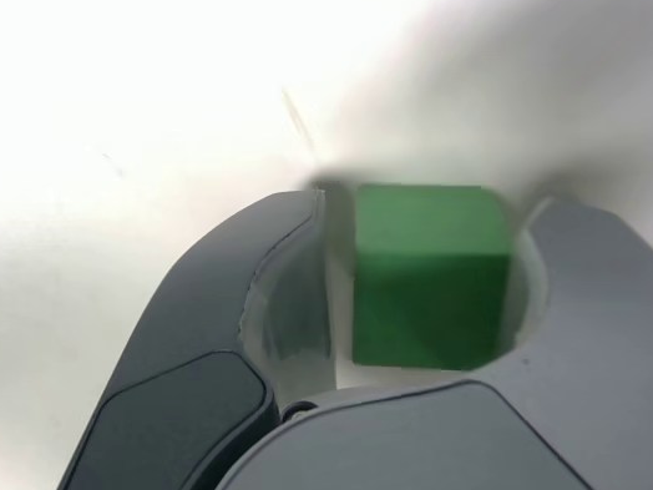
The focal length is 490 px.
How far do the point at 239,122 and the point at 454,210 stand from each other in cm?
6.8

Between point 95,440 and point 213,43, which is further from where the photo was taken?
point 213,43

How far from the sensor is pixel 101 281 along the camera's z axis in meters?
0.182

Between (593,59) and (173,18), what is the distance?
114 mm

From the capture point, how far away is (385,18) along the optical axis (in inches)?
5.05

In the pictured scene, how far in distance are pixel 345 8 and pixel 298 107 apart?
0.030 metres

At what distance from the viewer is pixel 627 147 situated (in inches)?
5.58

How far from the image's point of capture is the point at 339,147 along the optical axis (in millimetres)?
148

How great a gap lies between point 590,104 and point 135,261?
0.156 metres

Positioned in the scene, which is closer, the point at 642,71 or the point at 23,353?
the point at 642,71

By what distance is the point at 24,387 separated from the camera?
0.219 metres

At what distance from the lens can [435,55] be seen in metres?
0.132

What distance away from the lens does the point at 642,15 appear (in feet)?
0.406

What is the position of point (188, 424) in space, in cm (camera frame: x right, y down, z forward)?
(-1.9, 2.4, 6.5)

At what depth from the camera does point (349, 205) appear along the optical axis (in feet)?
0.518

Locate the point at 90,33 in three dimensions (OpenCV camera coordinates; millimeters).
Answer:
(-67, -60, 135)

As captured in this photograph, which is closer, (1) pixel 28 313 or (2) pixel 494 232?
(2) pixel 494 232

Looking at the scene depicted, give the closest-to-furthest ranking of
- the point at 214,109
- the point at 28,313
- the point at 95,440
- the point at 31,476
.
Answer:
1. the point at 95,440
2. the point at 214,109
3. the point at 28,313
4. the point at 31,476

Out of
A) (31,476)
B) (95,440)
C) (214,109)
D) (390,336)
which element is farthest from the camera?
(31,476)

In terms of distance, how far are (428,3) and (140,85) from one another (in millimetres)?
85

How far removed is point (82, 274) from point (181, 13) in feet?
0.343

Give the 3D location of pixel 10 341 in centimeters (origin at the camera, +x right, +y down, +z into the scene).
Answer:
(-13.5, 4.1, 20.4)

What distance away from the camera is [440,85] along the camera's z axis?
13.6 cm
